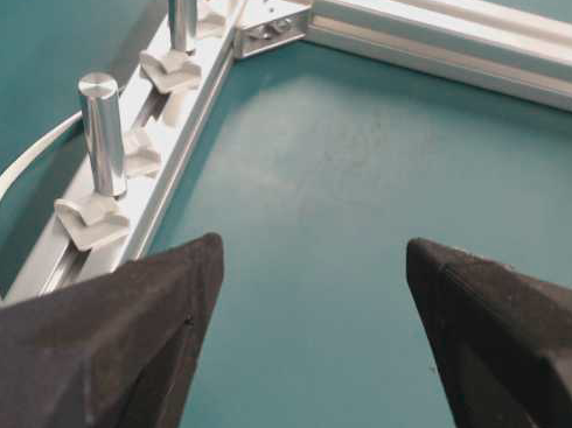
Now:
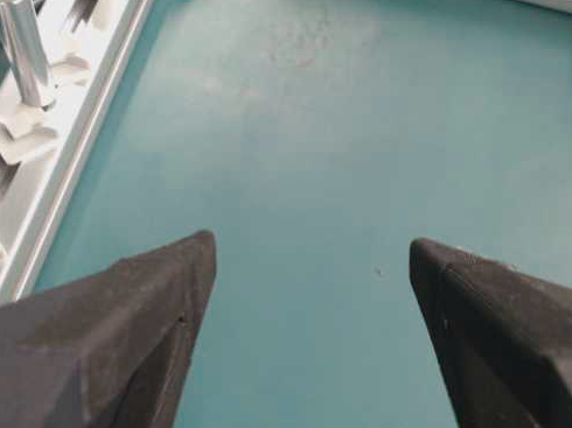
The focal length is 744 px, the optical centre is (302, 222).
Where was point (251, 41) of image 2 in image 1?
[308, 141]
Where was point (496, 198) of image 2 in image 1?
hidden
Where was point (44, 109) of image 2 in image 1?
[116, 198]
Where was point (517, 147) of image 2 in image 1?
[567, 250]
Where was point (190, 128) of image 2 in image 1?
[249, 222]
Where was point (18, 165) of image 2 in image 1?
[88, 251]
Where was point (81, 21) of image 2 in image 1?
[150, 118]
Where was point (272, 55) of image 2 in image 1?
[328, 154]
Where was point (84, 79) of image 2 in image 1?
[154, 172]
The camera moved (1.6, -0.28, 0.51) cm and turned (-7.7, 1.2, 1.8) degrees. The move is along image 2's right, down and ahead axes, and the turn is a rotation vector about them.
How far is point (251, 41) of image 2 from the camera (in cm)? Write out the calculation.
Match in image 1: (308, 141)
Lens distortion: small
Without the rotation = (308, 141) rotated by (7.7, -1.2, -1.8) degrees = (288, 38)
Disparity in x = 288 - 251 = 37 px
Pixels from centre = 288 - 302 = -14 px
Depth = (focal length * move right - pixels from centre * move ahead) / disparity = (744 * 1.6 - (-14) * 0.51) / 37 = (1190.4 - (-7.14)) / 37 = 1197.54 / 37 = 32.4 cm
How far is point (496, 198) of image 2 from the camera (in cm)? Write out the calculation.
Match in image 1: hidden, so can't triangulate
Depth by eye: about 30.4 cm
